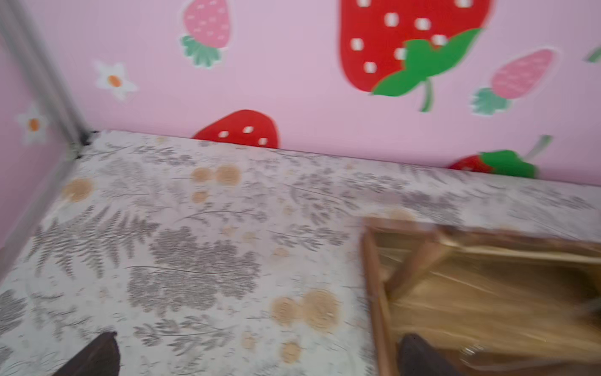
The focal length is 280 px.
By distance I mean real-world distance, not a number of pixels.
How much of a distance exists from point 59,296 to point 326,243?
1.042 ft

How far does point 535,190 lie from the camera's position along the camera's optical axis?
18.66 inches

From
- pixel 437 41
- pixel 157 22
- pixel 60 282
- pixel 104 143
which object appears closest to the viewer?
pixel 60 282

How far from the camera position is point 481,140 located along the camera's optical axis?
0.483m

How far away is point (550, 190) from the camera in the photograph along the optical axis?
477mm

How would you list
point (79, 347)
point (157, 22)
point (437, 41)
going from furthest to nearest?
1. point (437, 41)
2. point (157, 22)
3. point (79, 347)

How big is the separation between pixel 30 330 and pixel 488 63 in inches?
24.20

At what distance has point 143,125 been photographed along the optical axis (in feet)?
1.496

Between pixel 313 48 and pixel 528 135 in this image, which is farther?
pixel 528 135

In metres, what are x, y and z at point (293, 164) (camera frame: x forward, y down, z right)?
(0.449, -0.035, -0.014)

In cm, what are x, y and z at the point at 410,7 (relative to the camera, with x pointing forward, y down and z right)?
(34.8, -19.8, 12.6)

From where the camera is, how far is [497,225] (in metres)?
0.425

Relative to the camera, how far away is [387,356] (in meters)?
0.288

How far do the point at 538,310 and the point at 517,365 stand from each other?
0.072 metres

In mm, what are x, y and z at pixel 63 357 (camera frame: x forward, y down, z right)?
(262, 160, -240)

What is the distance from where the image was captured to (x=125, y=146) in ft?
1.397

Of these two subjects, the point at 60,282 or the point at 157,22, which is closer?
the point at 60,282

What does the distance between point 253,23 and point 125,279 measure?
33.1 centimetres

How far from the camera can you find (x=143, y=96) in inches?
16.54

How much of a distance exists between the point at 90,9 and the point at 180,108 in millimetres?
161

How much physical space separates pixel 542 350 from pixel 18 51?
26.89 inches

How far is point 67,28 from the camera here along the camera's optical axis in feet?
1.128
